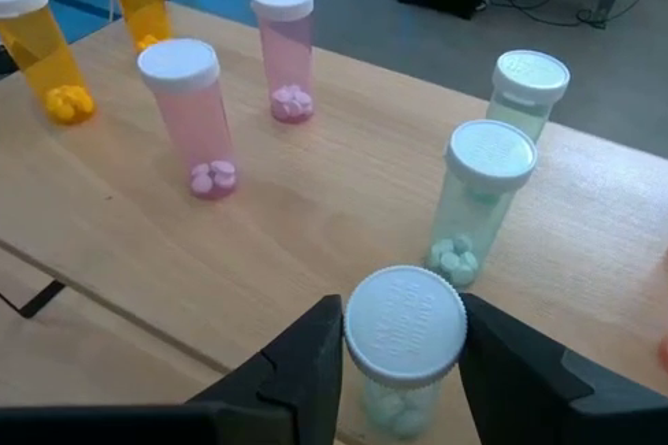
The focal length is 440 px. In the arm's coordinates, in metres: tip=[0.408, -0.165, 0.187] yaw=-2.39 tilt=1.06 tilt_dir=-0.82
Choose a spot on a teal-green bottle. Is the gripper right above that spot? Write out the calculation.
Teal-green bottle: pixel (399, 400)
Spot straight below the gripper: (406, 311)
Offset right in the image ≈ 0.000 m
Offset up in the image ≈ -0.009 m
Image right, in the arm's axes = (cos(yaw), sin(yaw)) = (cos(-2.39), sin(-2.39)) = (-0.731, -0.683)
Image up, in the arm's axes = (-sin(yaw), cos(yaw)) = (0.683, -0.731)
Move = offset right × image right + offset up × image up = 0.000 × (-0.731, -0.683) + (-0.009) × (0.683, -0.731) = (-0.006, 0.007) m
Goal = tip + move = (0.408, -0.165) + (-0.006, 0.007) = (0.402, -0.158) m
Length of the move = √((-0.006)² + 0.007²) = 0.009 m
Lined up (within 0.02 m)? 0.009 < 0.02, so yes
